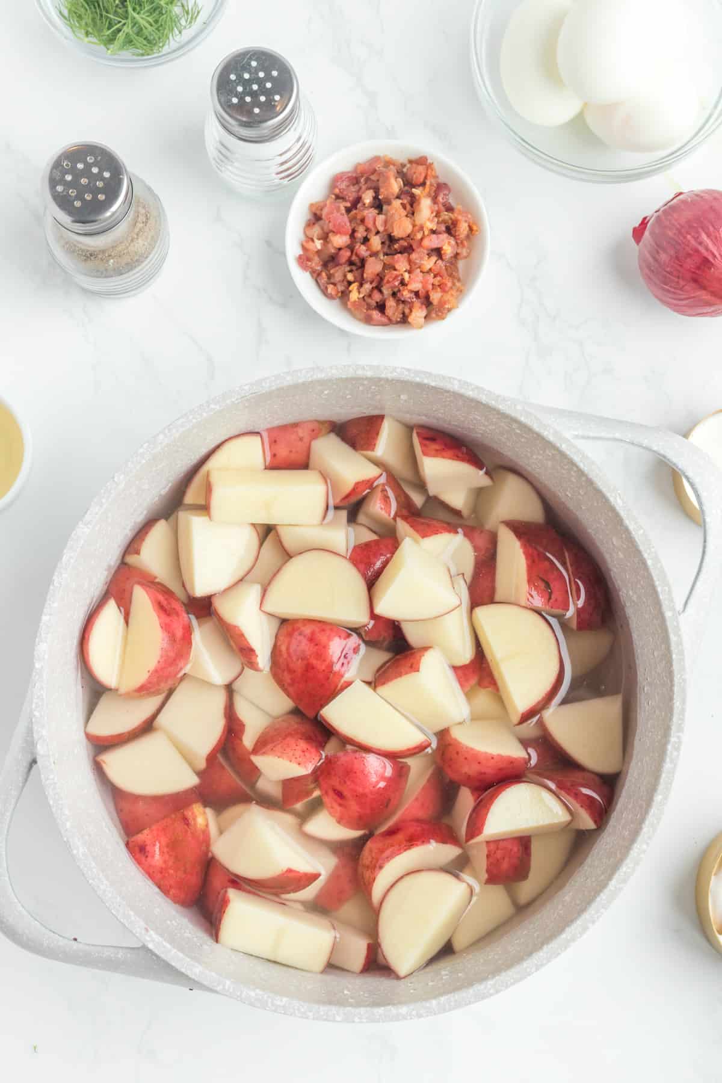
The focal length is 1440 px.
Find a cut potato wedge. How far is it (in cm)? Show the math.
Pixel: (274, 931)
Endpoints: (216, 912), (333, 951)
Apparent size = √((333 − 216)² + (951 − 912)²) = 123 px
True size ≈ 4.5 cm
Distance from the camera = focal length × true size ÷ apparent size = 1440 × 4.5 ÷ 123 = 52.7 cm
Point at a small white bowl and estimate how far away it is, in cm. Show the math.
Pixel: (320, 192)
Endpoints: (286, 243), (487, 222)
Apparent size = √((487 − 286)² + (243 − 222)²) = 202 px
True size ≈ 8.2 cm
Distance from the camera = focal length × true size ÷ apparent size = 1440 × 8.2 ÷ 202 = 58.5 cm
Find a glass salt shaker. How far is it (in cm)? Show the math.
Pixel: (103, 221)
Endpoints: (65, 147), (139, 292)
Apparent size = √((139 − 65)² + (292 − 147)²) = 163 px
True size ≈ 6.2 cm
Distance from the camera = focal length × true size ÷ apparent size = 1440 × 6.2 ÷ 163 = 54.8 cm
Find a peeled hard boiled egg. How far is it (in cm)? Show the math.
Pixel: (647, 118)
Endpoints: (592, 130), (700, 106)
Apparent size = √((700 − 592)² + (130 − 106)²) = 111 px
True size ≈ 4.4 cm
Distance from the camera = focal length × true size ÷ apparent size = 1440 × 4.4 ÷ 111 = 57.1 cm
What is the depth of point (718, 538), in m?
0.513
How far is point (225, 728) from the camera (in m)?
0.550
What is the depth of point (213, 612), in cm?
55.4
